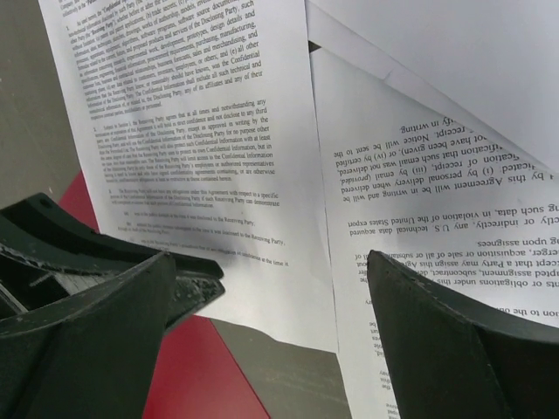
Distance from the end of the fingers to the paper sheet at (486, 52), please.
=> approximately 11.2 cm
